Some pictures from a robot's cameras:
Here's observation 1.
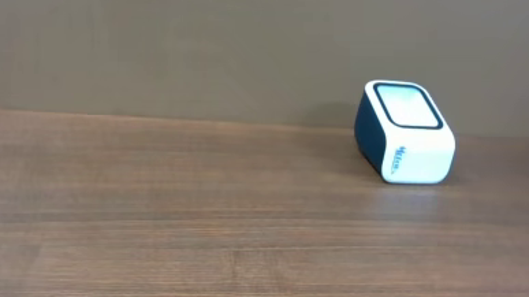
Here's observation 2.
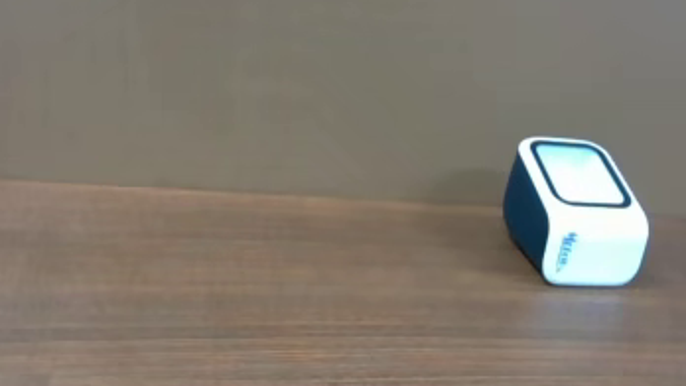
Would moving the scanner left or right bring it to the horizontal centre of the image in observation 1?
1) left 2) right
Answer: 1)
